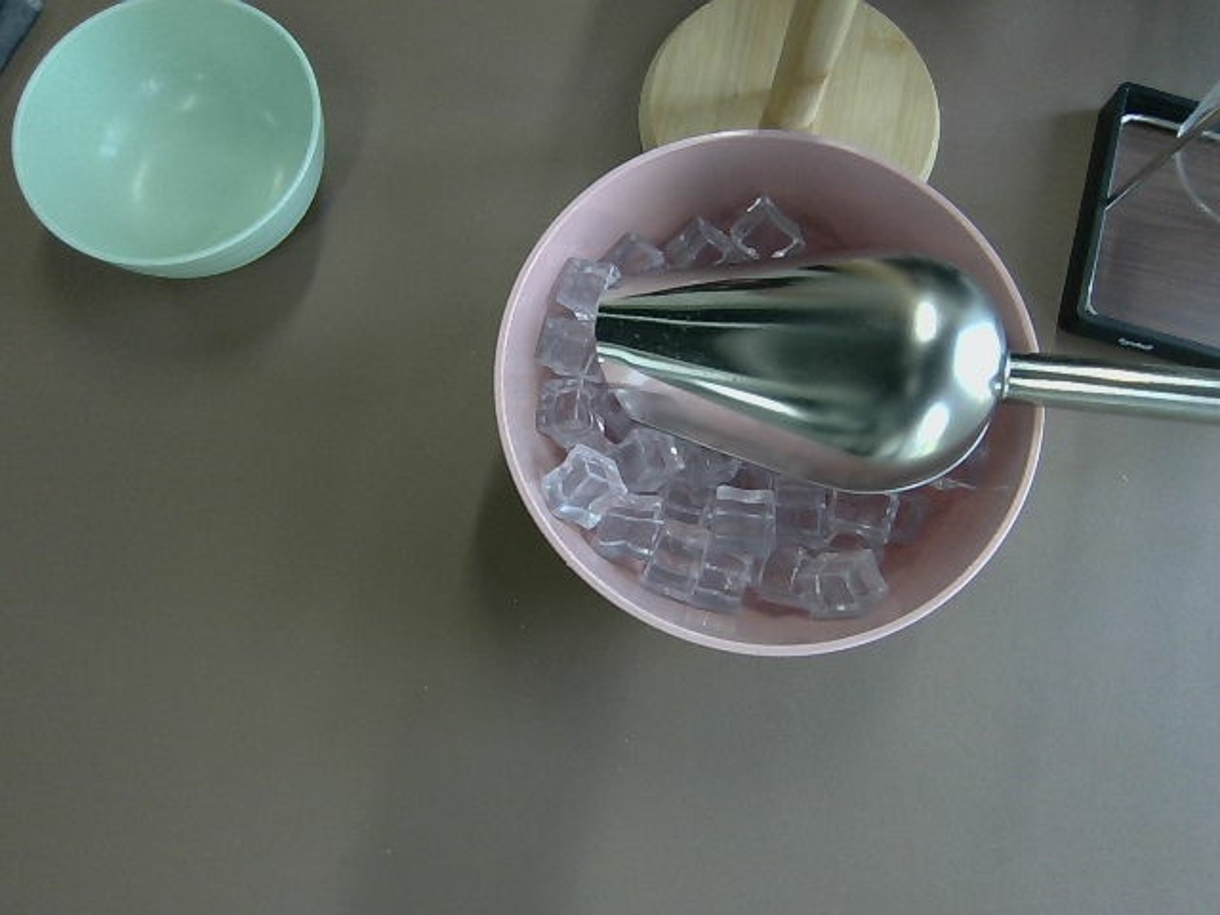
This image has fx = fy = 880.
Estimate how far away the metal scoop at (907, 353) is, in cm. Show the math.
Physical span ≈ 8.0 cm
Endpoints: (899, 258), (918, 484)
Span in the image = sqrt((918 - 899)^2 + (484 - 258)^2) = 227 px
Depth = focal length * physical span / span in the image = 880 * 8.0 / 227 = 31.0 cm
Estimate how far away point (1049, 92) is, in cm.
45.5
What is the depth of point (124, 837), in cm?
37.1
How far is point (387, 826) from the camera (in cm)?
37.3
